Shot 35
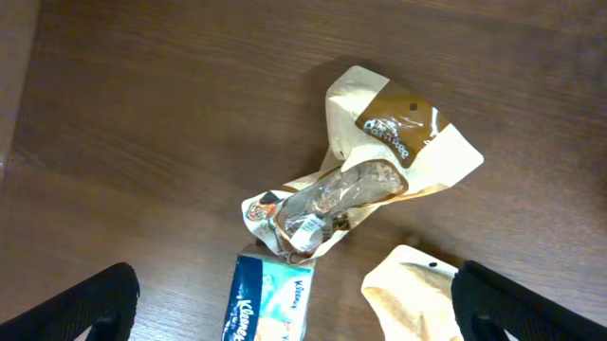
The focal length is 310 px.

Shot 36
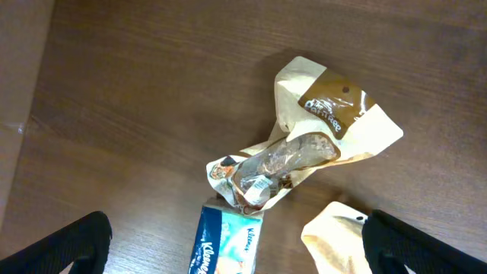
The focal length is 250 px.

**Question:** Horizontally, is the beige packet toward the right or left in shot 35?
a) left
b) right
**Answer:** b) right

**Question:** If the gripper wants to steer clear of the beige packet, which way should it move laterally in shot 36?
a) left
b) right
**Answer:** a) left

